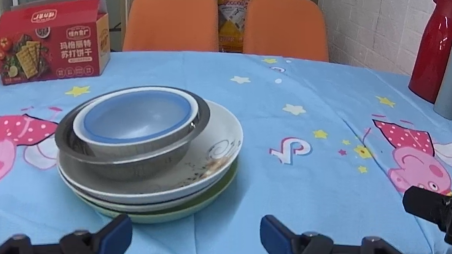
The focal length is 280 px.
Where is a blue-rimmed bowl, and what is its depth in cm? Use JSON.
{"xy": [139, 120], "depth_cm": 28.9}
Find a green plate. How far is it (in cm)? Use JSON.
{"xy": [200, 202], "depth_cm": 22.1}
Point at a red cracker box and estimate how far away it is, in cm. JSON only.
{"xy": [54, 39], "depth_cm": 44.3}
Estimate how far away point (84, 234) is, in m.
0.096
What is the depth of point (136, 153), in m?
0.205
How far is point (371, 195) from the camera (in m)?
0.263
